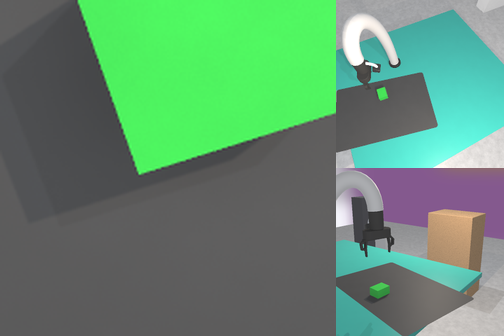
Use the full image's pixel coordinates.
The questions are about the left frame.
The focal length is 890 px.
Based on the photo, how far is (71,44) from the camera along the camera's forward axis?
29.8 cm

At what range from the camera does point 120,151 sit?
1.010 feet

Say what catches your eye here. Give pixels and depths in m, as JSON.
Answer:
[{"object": "block", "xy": [223, 44], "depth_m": 0.260}]

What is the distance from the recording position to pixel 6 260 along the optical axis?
1.047 ft

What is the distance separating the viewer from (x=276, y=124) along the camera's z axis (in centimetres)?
26.6

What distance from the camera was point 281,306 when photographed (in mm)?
324
